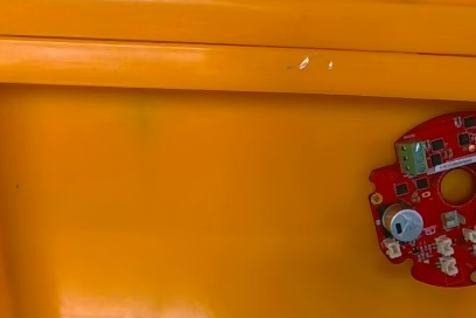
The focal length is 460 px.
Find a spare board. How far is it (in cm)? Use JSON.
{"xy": [457, 198], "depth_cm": 24.0}
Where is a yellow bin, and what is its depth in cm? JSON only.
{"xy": [211, 237], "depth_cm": 24.7}
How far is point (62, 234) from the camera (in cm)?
24.5
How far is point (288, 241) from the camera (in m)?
0.248
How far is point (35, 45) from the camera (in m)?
0.153
